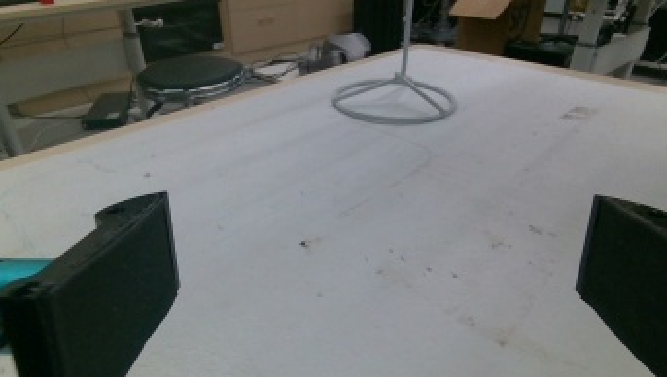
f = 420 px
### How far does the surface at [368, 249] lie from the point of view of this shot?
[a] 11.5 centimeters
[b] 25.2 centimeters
[b] 25.2 centimeters

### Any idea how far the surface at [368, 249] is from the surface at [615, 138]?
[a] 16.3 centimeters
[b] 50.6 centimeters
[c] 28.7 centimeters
[c] 28.7 centimeters

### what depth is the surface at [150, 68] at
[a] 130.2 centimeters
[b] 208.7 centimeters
[a] 130.2 centimeters

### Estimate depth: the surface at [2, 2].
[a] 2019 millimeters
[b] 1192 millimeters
[b] 1192 millimeters

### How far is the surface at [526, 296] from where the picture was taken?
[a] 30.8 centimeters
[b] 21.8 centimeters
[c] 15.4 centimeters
[b] 21.8 centimeters

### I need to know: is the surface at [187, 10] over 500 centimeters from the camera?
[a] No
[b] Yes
[a] No

